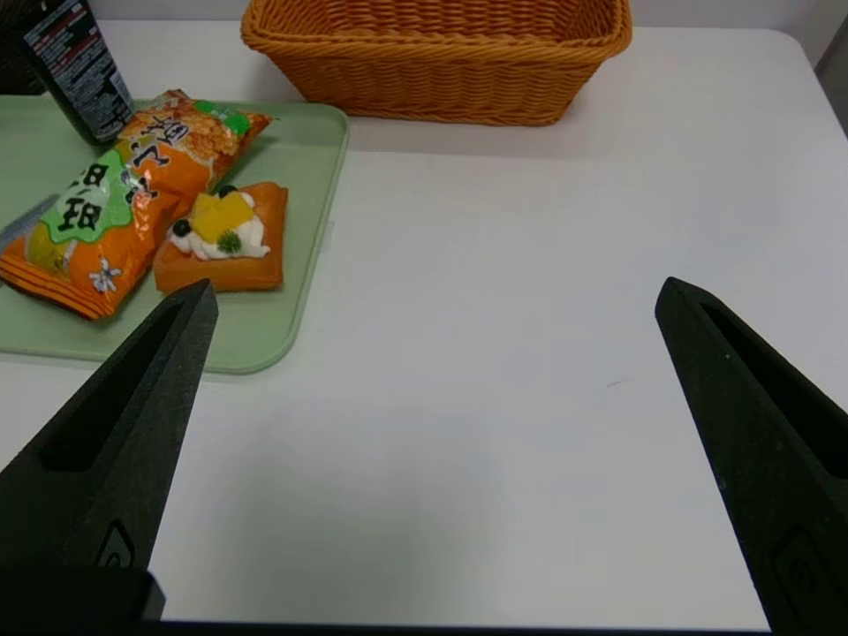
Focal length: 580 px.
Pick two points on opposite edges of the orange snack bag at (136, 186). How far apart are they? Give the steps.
Physical span ≈ 18.3 cm
Opposite edges: (45, 299), (206, 101)
Apparent span = sqrt((206 - 45)^2 + (299 - 101)^2) = 255 px
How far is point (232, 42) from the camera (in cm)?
58.7
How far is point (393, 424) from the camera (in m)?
0.336
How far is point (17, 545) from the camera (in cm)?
6.2
